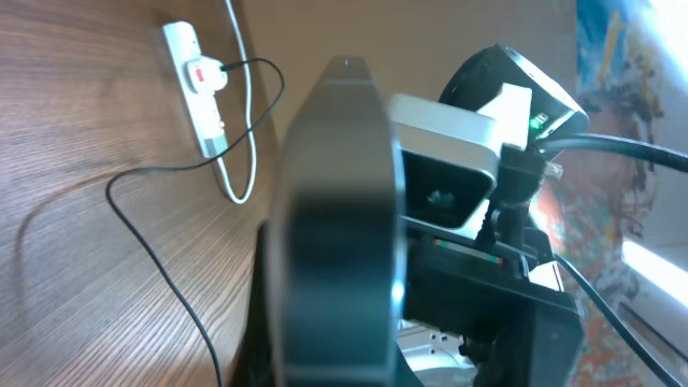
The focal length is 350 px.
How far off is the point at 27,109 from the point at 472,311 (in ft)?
1.205

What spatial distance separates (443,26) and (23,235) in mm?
857

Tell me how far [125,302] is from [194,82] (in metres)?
0.315

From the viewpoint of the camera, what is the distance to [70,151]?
1.043 ft

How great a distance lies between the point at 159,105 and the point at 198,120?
82mm

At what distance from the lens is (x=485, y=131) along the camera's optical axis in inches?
4.28

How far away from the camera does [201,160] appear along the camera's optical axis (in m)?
0.546

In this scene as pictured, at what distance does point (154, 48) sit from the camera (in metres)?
0.471

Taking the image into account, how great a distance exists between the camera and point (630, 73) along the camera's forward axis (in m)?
1.976

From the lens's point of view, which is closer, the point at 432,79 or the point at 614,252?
the point at 432,79

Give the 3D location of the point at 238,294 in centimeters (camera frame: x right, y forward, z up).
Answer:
(-18.2, 59.2, -17.0)

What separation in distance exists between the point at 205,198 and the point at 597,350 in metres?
3.375

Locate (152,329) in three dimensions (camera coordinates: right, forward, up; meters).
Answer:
(-0.212, 0.380, -0.149)

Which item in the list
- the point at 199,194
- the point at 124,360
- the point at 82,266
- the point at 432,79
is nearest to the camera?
the point at 82,266

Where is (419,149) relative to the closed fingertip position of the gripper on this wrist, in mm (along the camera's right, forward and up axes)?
(24, 14, 48)

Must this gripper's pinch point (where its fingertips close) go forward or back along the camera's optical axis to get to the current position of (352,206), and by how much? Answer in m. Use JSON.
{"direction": "back", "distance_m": 0.044}

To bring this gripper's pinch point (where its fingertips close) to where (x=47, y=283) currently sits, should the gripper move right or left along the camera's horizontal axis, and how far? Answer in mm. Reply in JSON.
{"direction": "left", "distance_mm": 238}

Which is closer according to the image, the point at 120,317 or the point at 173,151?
the point at 120,317

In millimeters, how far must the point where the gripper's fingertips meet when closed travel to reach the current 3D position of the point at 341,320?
45

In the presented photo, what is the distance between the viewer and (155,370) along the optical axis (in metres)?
0.376

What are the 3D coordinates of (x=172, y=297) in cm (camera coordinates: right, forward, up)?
(-21.0, 42.3, -12.6)

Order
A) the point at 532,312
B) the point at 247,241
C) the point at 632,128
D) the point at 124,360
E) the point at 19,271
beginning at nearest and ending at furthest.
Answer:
the point at 532,312 < the point at 19,271 < the point at 124,360 < the point at 247,241 < the point at 632,128

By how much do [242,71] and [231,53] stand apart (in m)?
0.051

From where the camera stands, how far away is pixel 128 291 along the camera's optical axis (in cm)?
35.7

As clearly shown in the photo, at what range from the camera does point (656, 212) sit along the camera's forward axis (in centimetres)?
231.4

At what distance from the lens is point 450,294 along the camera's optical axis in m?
0.146

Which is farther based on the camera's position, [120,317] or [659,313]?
[659,313]
